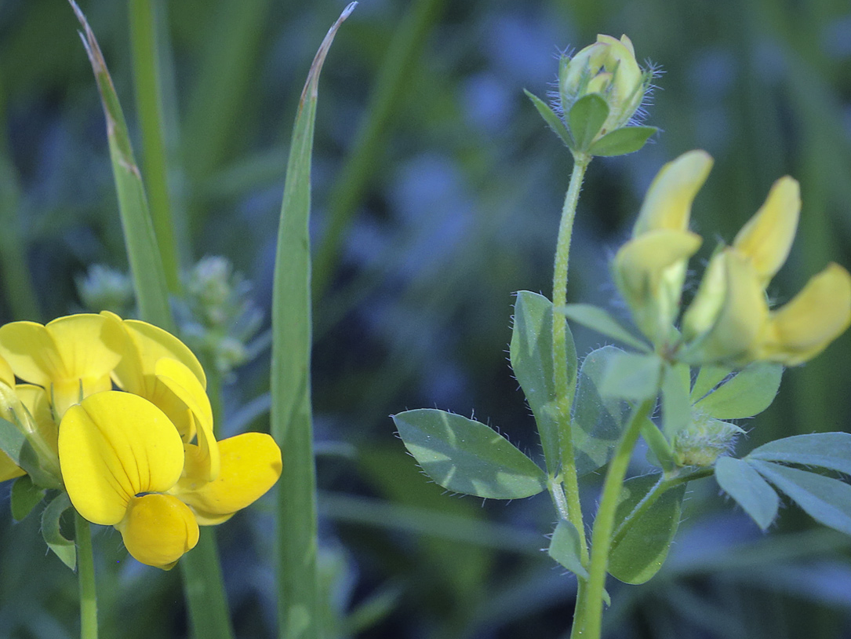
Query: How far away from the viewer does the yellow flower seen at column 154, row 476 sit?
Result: 12.8 cm
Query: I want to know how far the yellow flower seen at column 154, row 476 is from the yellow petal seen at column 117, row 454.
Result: 0.4 cm
